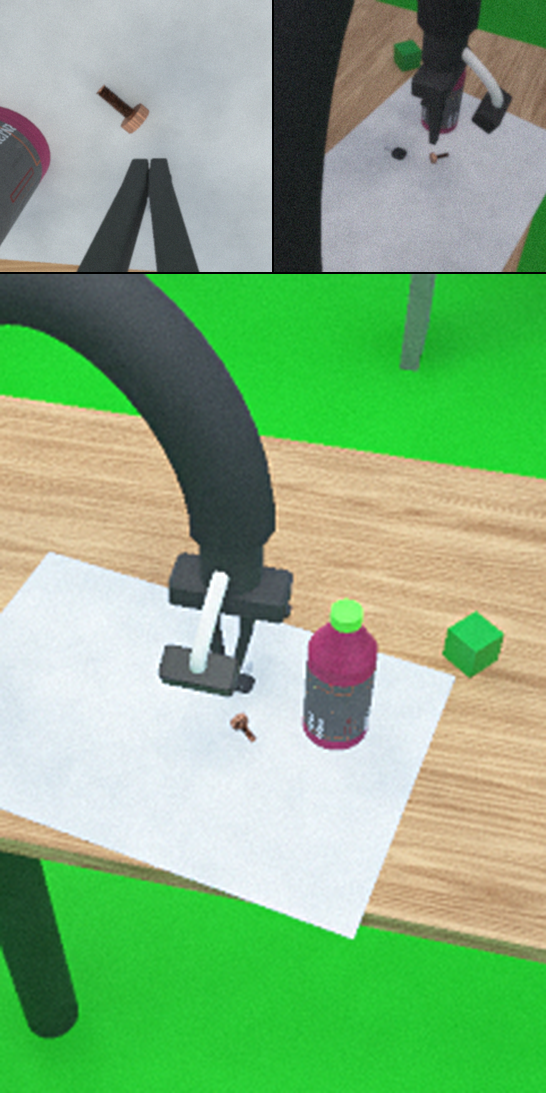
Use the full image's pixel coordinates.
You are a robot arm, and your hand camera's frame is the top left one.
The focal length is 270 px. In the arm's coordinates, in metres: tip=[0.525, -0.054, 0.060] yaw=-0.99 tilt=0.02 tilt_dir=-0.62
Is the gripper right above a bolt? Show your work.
Bolt: at (126, 110)
Spot straight below the gripper: (153, 110)
Gap right in the image ≈ -0.016 m
Gap up in the image ≈ 0.006 m
Image right, in the arm's axes = (cos(yaw), sin(yaw)) = (cos(-0.99), sin(-0.99)) = (0.549, -0.836)
Image up, in the arm's axes = (-sin(yaw), cos(yaw)) = (0.836, 0.549)
Move = gap right × image right + gap up × image up = -0.016 × (0.549, -0.836) + 0.006 × (0.836, 0.549) = (-0.004, 0.017) m
Target = tip + move = (0.525, -0.054) + (-0.004, 0.017) = (0.521, -0.037) m
Length of the move = √((-0.004)² + 0.017²) = 0.017 m
Lined up (within 0.02 m)? 0.017 < 0.02, so yes
